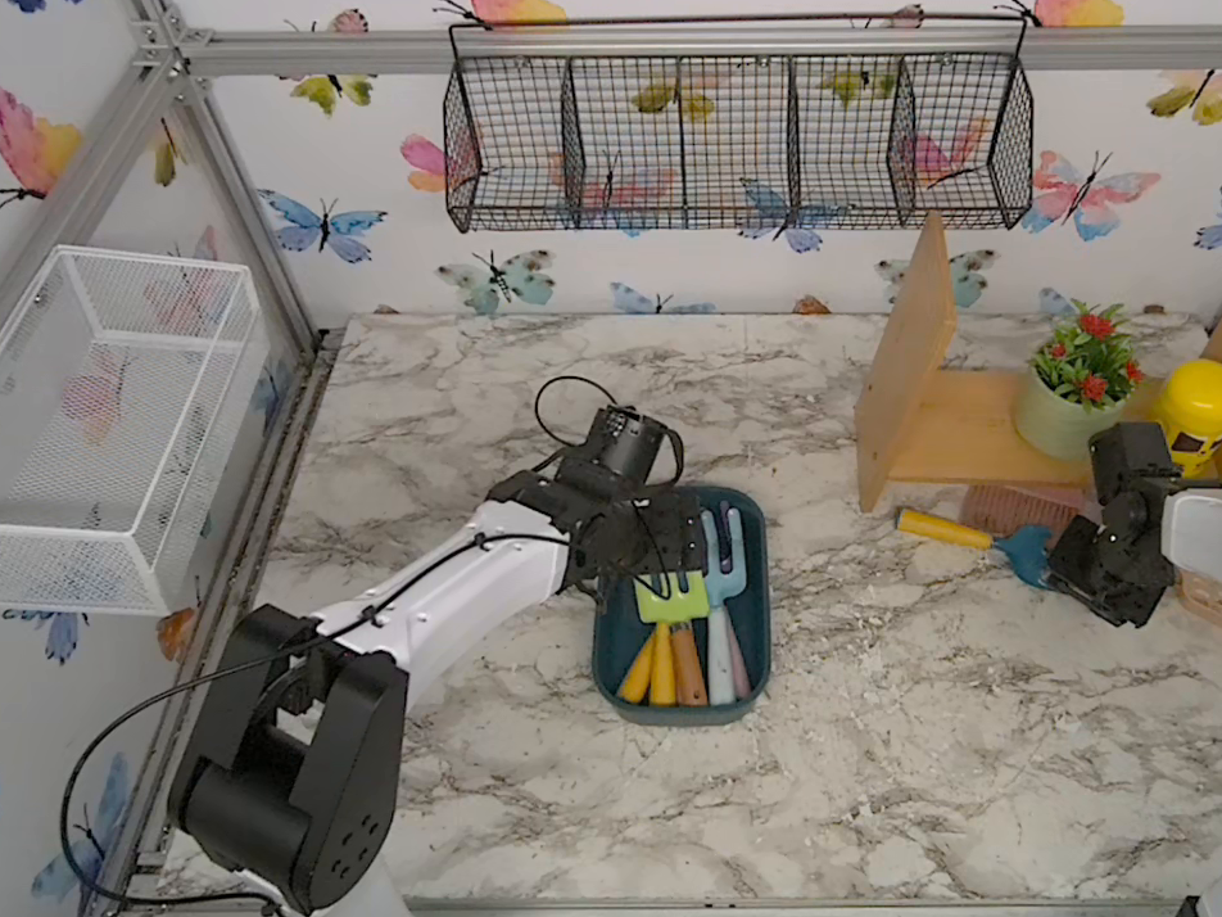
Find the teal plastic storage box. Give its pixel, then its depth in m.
(619, 629), 0.958 m
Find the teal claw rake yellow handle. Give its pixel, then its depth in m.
(662, 645), 0.920 m
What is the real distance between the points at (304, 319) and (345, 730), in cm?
89.0
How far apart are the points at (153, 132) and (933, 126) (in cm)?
78.6
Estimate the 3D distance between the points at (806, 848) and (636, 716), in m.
0.193
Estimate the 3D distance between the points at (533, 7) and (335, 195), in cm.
33.8
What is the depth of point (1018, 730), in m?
0.908
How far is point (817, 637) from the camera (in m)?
0.969
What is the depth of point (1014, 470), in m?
1.011
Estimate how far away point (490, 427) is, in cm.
113.6
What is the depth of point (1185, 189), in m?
1.111
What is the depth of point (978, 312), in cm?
124.9
